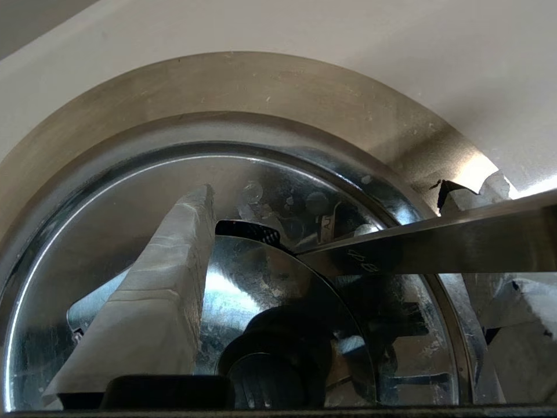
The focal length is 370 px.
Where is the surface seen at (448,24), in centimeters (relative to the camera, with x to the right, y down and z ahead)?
(6.9, -7.4, 14.6)

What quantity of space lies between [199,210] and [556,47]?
14.9 cm

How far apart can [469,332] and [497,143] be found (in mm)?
75

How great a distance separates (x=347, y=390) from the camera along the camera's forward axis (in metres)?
0.15

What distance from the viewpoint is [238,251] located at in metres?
0.17

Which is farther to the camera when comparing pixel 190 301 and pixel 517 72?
pixel 517 72

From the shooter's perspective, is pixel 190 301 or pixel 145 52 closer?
pixel 190 301

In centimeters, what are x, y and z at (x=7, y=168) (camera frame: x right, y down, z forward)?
(-13.0, -1.9, 18.6)

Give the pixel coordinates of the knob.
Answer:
(268, 359)

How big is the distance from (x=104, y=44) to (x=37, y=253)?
105mm

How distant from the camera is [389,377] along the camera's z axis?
14.9cm

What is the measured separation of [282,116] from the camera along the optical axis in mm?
162

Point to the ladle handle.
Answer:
[478, 237]

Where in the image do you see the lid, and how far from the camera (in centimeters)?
(101,231), 18.2 centimeters

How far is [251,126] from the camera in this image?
0.537 ft

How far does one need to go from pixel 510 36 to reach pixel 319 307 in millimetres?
134

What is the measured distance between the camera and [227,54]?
0.17 metres

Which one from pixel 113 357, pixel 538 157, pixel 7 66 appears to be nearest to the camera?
pixel 113 357

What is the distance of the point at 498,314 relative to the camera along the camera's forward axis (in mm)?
79

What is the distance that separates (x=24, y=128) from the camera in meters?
0.19
